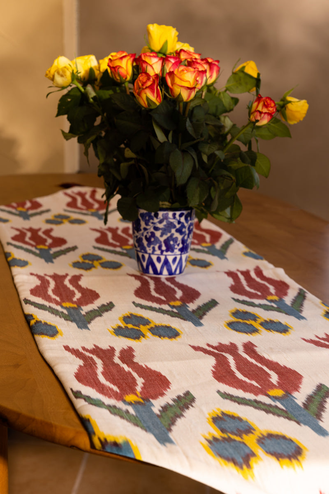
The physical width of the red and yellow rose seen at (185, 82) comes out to 5.6 cm.
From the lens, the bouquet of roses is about 111.5 cm away.
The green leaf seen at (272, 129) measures 3.2 cm across.
